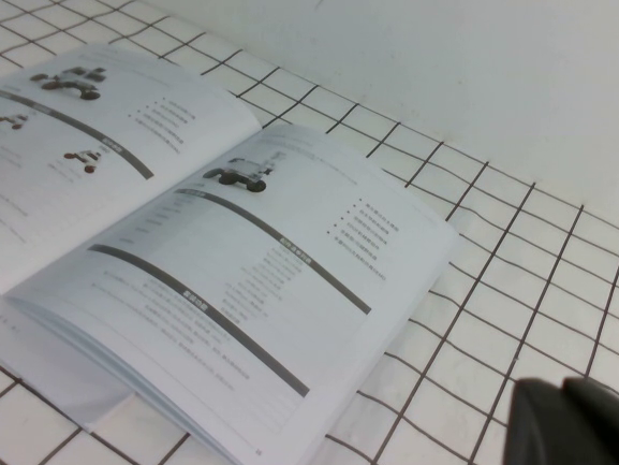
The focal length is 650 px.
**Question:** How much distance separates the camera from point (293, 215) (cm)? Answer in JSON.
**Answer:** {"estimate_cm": 48}

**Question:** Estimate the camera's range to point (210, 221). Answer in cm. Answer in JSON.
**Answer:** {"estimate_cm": 46}

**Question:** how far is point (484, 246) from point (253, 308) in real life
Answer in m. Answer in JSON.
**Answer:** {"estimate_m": 0.22}

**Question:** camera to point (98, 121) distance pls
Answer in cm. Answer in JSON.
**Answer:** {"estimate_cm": 53}

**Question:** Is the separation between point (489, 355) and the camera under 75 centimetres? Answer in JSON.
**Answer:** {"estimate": true}

